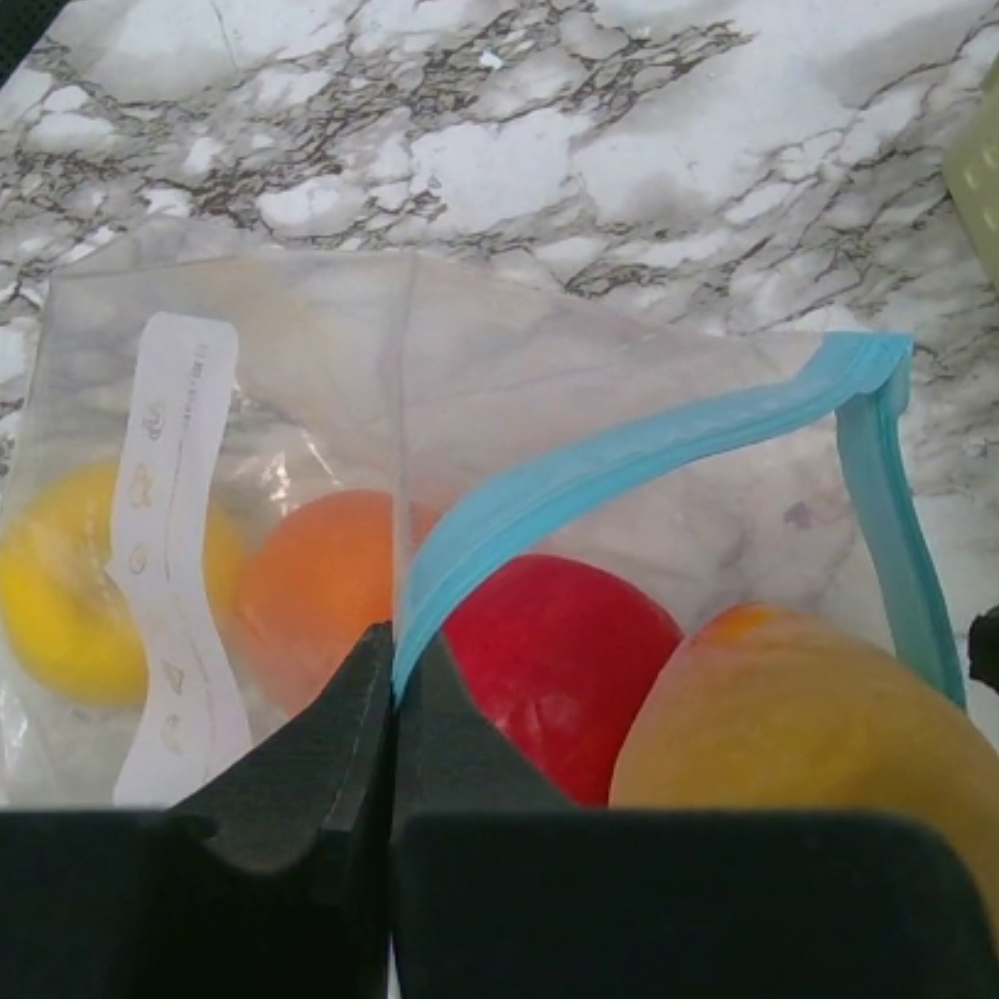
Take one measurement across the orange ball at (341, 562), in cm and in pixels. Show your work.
True size ≈ 5.9 cm
Edge pixels: (249, 657), (391, 511)
Size in the image = √((391 − 249)² + (657 − 511)²) = 204 px
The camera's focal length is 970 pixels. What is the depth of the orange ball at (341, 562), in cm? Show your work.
Depth = focal length × true size / size in the image = 970 × 5.9 / 204 = 28.1 cm
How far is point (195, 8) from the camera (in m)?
0.36
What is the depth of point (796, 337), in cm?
32.5
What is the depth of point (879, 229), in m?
0.33
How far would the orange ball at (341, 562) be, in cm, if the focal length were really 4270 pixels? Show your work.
Depth = focal length × true size / size in the image = 4270 × 5.9 / 204 = 123.5 cm
